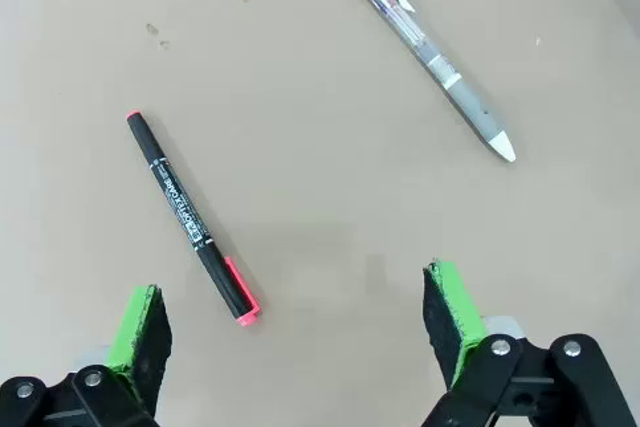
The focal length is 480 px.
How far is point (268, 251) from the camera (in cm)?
24.8
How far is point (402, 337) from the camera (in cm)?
23.1
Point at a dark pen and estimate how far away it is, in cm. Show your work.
Location: (244, 308)
Edges: (129, 115), (253, 322)
Size in the image = √((253 − 129)² + (322 − 115)²) = 241 px
True size ≈ 13.1 cm
Distance = focal length × true size / size in the image = 480 × 13.1 / 241 = 26.1 cm
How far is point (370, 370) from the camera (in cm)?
23.2
